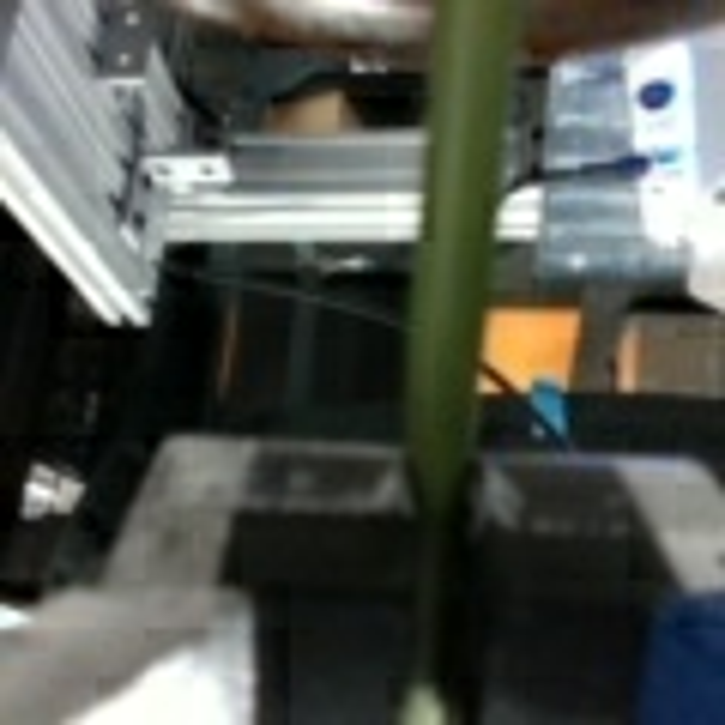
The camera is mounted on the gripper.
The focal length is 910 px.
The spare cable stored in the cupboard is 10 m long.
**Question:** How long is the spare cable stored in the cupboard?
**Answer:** 10 m

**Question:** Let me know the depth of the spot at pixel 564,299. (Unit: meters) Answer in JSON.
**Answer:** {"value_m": 2.21}

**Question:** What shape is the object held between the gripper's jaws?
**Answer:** Long, thin and rod-like

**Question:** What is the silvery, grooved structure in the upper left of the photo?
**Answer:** It looks like a frame made of metal extrusion bars.

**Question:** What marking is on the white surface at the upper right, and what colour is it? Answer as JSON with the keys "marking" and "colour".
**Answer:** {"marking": "round dot", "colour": "dark blue"}

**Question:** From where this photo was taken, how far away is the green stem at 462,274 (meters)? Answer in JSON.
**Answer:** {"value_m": 0.07}

